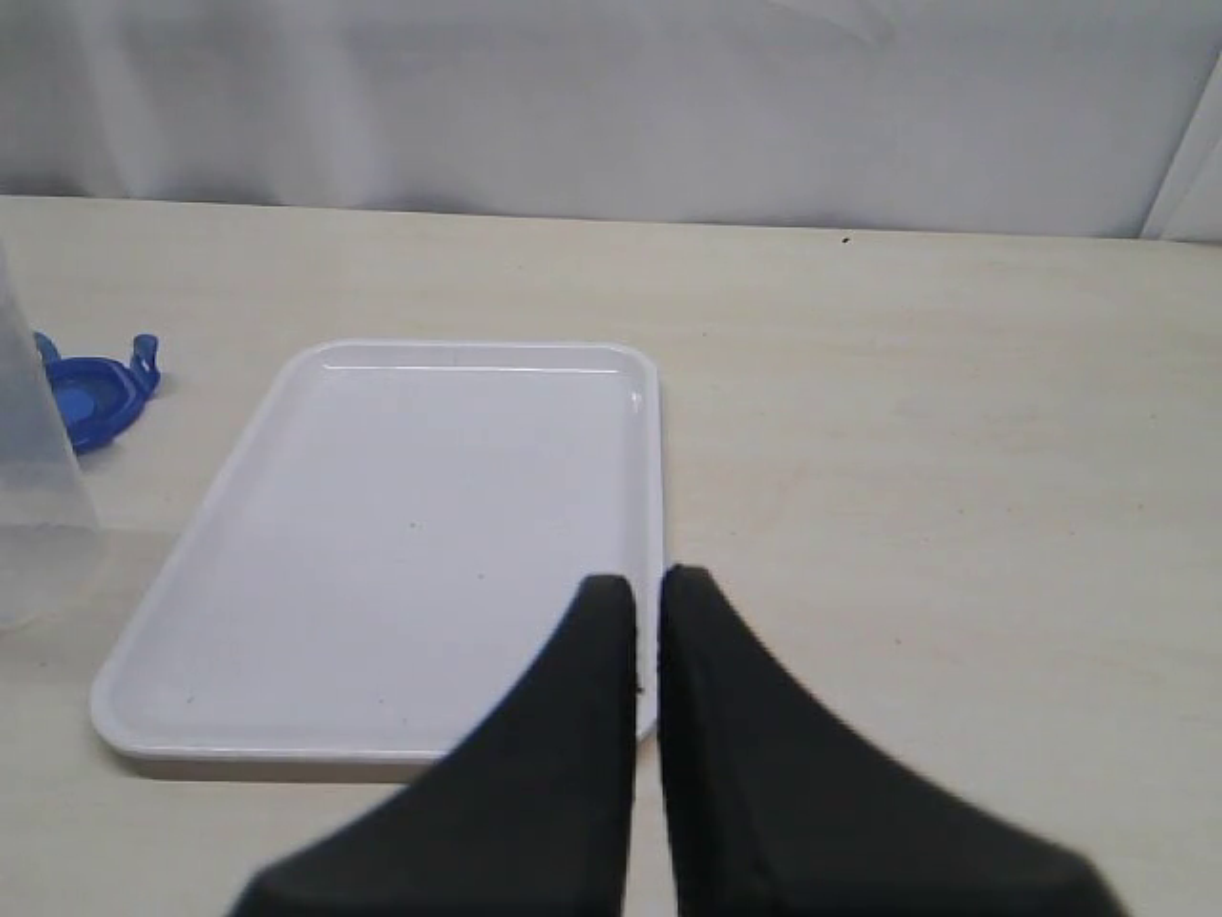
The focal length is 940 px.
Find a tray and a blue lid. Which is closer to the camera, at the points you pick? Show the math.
Tray: pixel (401, 526), depth ≈ 42.0 cm
Blue lid: pixel (100, 392), depth ≈ 50.2 cm
Compare the depths: 42.0 < 50.2
Closer to the camera: tray
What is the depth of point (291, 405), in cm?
49.2
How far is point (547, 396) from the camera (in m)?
0.507
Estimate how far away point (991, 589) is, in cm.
38.9
